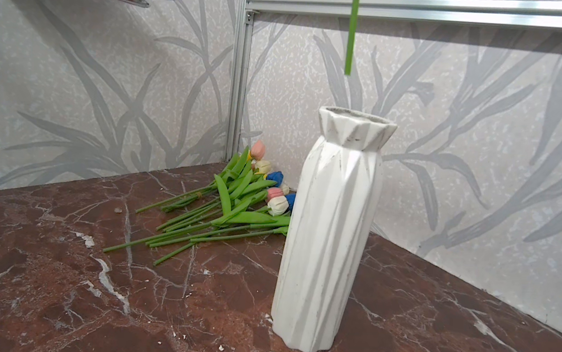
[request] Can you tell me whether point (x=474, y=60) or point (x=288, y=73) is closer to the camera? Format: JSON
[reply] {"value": "point (x=474, y=60)"}
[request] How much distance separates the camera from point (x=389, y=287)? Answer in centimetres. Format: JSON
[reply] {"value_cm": 47.3}
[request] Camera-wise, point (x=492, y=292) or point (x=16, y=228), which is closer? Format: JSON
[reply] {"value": "point (x=16, y=228)"}
